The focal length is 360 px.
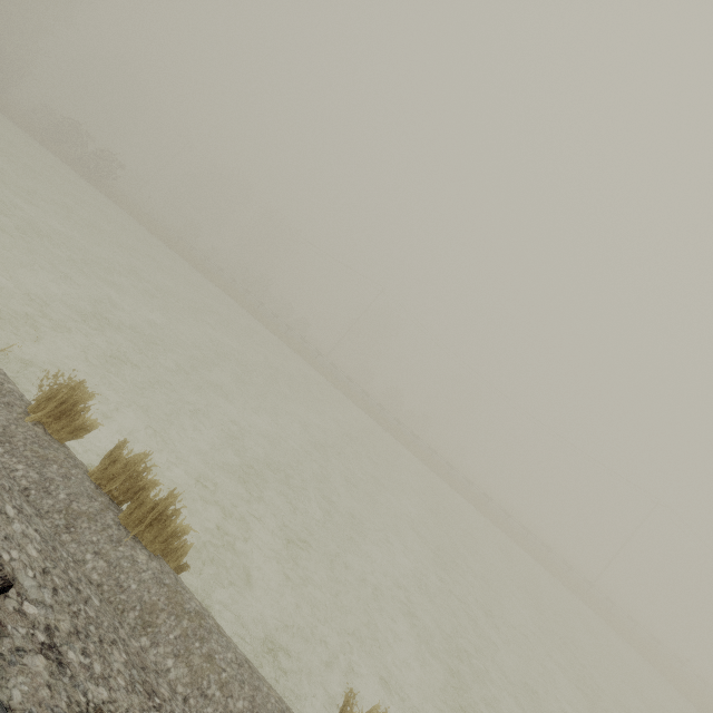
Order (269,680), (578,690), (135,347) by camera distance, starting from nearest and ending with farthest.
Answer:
1. (269,680)
2. (135,347)
3. (578,690)

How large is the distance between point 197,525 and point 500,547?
22.9 m

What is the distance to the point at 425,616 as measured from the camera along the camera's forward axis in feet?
27.5

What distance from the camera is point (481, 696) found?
23.7 ft

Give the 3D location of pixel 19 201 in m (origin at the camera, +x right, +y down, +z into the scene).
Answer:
(-12.64, -5.83, 13.37)

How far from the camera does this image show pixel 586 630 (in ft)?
63.3

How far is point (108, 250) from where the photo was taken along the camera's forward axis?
54.4 feet

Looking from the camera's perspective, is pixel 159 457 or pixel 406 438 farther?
pixel 406 438

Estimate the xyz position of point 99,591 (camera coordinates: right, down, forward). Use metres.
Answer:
(-1.87, 1.71, 2.60)

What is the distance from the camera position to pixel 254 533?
6.51 meters

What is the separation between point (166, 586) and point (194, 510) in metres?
3.10

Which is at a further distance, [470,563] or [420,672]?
[470,563]

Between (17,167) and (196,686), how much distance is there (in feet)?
78.5

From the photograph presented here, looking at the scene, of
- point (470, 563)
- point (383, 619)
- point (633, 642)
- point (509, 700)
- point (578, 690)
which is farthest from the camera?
point (633, 642)

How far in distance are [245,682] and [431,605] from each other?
7909 mm

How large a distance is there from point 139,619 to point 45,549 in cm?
84

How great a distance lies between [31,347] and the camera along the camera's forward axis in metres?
6.52

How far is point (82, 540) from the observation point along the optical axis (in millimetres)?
2834

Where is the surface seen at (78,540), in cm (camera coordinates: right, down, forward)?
(-219, 145, 281)

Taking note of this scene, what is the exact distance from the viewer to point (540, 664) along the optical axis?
1081cm

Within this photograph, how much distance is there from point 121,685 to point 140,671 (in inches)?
7.4

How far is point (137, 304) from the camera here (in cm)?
1307

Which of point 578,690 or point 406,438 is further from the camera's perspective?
point 406,438
